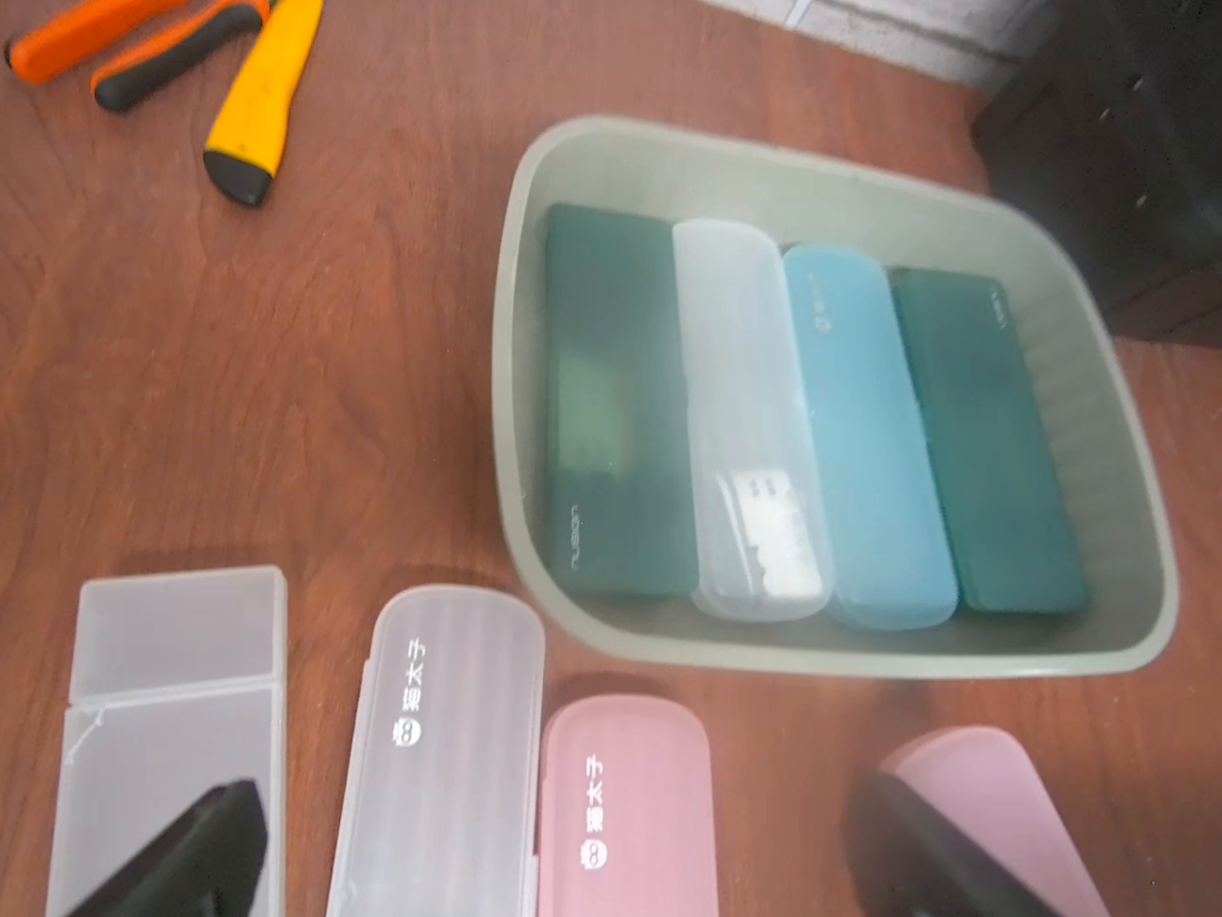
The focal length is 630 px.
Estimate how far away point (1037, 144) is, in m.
0.440
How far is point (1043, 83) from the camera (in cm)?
43.6
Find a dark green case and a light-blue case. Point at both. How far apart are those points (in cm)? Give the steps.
Dark green case: at (1019, 569), depth ≈ 33.3 cm
Light-blue case: at (888, 534), depth ≈ 33.3 cm
Offset in the image plane ≈ 7.2 cm
Depth offset = 33.3 - 33.3 = 0.0 cm
Straight-line distance = sqrt(offset in the image plane^2 + depth offset^2) = sqrt(7.2^2 + 0.0^2) = 7.2 cm
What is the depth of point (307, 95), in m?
0.367
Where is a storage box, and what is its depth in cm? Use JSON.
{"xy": [607, 163], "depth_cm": 34.5}
